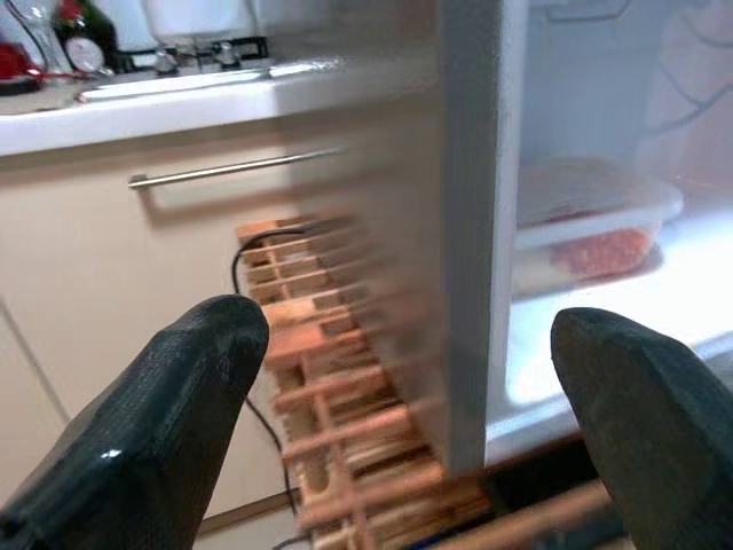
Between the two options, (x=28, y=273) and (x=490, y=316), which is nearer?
(x=490, y=316)

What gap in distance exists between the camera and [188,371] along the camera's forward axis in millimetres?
68

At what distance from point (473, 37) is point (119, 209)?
540mm

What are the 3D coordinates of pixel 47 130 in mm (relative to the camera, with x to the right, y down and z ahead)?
(-356, -163, 507)

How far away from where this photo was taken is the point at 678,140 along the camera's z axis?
47.6 centimetres

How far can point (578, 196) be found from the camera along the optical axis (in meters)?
0.355

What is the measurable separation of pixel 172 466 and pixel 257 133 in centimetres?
56.9

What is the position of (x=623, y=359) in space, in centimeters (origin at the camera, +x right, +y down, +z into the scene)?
(4.1, 1.3, 7.5)

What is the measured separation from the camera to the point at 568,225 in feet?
1.090

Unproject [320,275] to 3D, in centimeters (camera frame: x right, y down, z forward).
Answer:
(-5.2, -0.2, 47.7)

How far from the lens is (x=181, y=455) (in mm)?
64

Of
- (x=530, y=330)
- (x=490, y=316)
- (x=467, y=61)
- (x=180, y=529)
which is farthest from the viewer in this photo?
(x=530, y=330)

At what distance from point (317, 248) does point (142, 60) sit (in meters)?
0.615

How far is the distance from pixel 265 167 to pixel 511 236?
46.0 centimetres

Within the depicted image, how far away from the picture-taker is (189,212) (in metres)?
0.595

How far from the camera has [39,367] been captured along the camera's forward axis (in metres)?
0.633

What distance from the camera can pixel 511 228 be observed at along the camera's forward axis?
0.192m

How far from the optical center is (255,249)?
580 millimetres

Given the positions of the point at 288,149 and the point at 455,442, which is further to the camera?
the point at 288,149

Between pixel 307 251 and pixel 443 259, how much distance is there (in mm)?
372

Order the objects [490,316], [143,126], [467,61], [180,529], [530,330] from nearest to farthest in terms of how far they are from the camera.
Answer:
[180,529], [467,61], [490,316], [530,330], [143,126]

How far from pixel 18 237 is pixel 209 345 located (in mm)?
621
